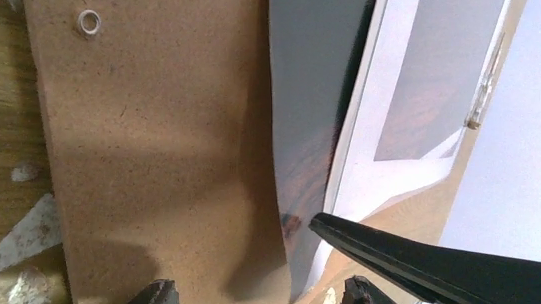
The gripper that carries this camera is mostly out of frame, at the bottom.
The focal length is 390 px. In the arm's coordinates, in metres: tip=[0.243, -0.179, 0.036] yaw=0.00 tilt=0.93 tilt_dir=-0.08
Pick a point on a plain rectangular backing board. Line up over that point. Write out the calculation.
Plain rectangular backing board: at (155, 103)
Where the gripper would land: (186, 259)
Error right in the picture ≈ -0.002 m
Error up in the picture ≈ 0.046 m
Picture right, in the arm's axes = (cos(yaw), sin(yaw)) = (cos(0.00), sin(0.00)) = (1.000, 0.000)
Picture up, in the arm's axes = (-sin(yaw), cos(yaw)) = (0.000, 1.000)
Move = error right × picture right + error up × picture up = -0.002 × (1.000, 0.000) + 0.046 × (0.000, 1.000) = (-0.002, 0.046) m
Goal = tip + move = (0.243, -0.179) + (-0.002, 0.046) = (0.241, -0.133) m
Distance to move = √((-0.002)² + 0.046²) = 0.046 m
Already lined up (within 0.02 m)? 0.046 ≥ 0.02, so no
